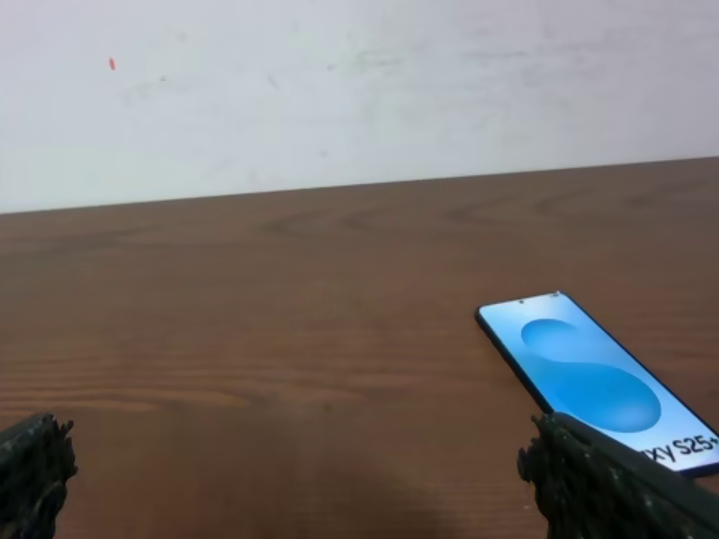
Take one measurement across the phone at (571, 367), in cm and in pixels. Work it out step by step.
Actual span ≈ 15.4 cm
Endpoints: (500, 302), (689, 475)
Span in pixels = √((689 − 500)² + (475 − 302)²) = 256 px
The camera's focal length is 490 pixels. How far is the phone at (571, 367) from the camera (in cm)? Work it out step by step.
Depth = focal length × actual span ÷ span in pixels = 490 × 15.4 ÷ 256 = 29.5 cm
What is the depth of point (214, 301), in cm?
42.0
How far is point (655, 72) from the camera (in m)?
0.55
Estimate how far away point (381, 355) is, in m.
0.35
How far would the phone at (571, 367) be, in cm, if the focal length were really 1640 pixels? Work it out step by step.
Depth = focal length × actual span ÷ span in pixels = 1640 × 15.4 ÷ 256 = 98.7 cm
